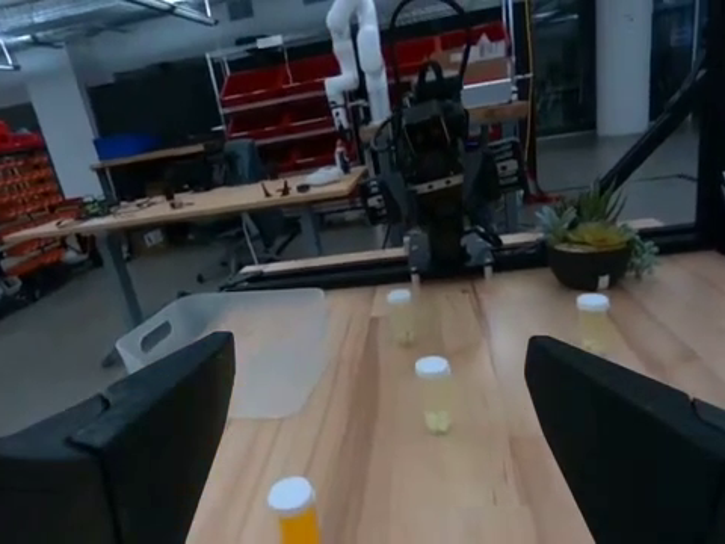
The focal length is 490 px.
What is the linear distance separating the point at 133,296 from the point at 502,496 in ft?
9.713

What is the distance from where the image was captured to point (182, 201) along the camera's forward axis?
263.2 cm

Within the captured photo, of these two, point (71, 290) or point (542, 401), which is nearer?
point (542, 401)

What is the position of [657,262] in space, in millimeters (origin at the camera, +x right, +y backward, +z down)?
(402, -674, -13)

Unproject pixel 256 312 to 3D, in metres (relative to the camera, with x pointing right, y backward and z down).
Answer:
(-0.129, -0.588, 0.048)

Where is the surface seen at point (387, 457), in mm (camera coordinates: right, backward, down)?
(20, -391, 148)

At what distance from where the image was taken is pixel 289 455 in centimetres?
41.0

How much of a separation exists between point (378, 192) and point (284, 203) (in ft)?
5.368

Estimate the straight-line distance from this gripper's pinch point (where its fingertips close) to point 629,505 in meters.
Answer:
0.051

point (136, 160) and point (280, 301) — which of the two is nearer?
point (280, 301)

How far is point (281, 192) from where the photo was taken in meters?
2.278

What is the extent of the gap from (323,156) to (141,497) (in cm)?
407.6

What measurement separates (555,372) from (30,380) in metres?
3.228

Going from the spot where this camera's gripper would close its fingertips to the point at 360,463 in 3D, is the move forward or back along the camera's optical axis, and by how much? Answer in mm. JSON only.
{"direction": "forward", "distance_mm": 278}

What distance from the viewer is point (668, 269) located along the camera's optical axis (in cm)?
64.9

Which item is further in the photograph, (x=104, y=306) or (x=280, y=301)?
(x=104, y=306)

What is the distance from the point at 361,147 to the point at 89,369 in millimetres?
1940

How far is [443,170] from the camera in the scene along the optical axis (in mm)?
543

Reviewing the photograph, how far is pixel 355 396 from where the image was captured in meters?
0.479

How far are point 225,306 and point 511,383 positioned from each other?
0.341 meters

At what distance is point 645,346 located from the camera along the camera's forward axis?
48.4cm

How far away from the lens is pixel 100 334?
3112mm

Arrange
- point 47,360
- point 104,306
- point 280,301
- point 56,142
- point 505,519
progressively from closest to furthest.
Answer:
point 505,519 < point 280,301 < point 47,360 < point 104,306 < point 56,142

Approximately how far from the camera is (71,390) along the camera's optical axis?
2.446 m

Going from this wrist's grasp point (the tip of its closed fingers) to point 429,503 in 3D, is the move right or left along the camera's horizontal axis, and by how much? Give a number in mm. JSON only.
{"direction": "right", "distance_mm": 40}

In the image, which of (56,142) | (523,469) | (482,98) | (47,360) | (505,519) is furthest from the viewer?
(56,142)

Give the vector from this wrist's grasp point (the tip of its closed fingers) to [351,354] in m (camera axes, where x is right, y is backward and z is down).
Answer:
(-0.020, -0.457, 0.075)
